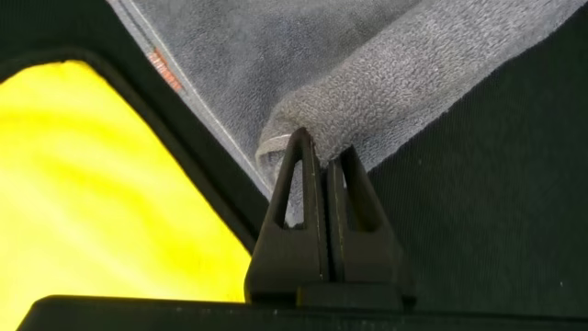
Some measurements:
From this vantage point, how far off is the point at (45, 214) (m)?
0.174 metres
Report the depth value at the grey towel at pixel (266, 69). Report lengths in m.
0.195 metres
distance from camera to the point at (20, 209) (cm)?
17.3 centimetres
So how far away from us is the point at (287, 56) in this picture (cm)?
19.6 centimetres
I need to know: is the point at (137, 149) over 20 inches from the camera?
No
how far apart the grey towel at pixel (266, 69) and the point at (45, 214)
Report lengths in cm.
16.1 centimetres
